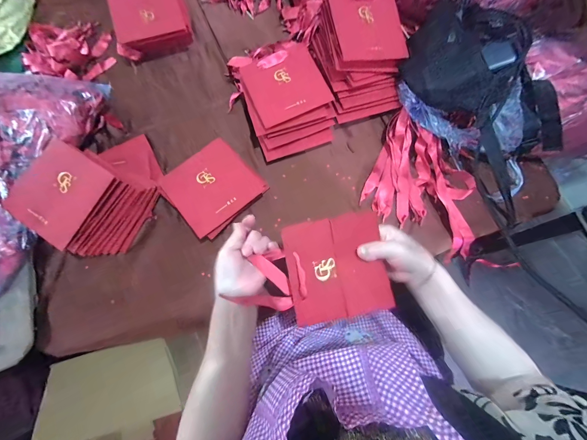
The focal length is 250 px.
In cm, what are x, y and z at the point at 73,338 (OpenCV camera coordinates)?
(-35.7, 19.2, 41.2)

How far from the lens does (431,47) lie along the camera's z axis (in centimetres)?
46.9

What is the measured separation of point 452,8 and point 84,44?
777mm

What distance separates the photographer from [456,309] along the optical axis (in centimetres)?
35.6

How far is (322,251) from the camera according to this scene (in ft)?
1.19

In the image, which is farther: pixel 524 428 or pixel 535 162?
pixel 535 162

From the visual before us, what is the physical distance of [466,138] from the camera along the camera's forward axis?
1.560 feet

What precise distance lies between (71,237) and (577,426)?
623 millimetres

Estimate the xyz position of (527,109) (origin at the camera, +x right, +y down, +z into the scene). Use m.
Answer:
(0.389, -0.184, 0.425)

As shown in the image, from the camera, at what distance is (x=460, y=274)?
2.934 ft

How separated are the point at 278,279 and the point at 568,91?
56.6 cm

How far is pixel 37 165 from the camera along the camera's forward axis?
0.43 m

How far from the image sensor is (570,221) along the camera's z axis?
57.6 cm

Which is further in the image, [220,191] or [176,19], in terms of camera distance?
[176,19]

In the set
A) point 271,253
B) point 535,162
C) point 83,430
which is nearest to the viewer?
point 271,253

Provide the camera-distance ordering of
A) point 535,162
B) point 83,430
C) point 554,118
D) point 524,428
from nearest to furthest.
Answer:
point 524,428 < point 554,118 < point 535,162 < point 83,430

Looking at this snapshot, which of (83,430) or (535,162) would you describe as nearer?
(535,162)

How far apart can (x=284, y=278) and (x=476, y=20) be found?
0.53m

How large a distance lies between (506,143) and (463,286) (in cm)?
62.8

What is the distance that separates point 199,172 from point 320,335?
36.1 cm

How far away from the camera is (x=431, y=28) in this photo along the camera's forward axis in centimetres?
47.7

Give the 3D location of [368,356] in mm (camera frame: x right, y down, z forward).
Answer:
(93, 168, 314)

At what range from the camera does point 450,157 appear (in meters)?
0.49
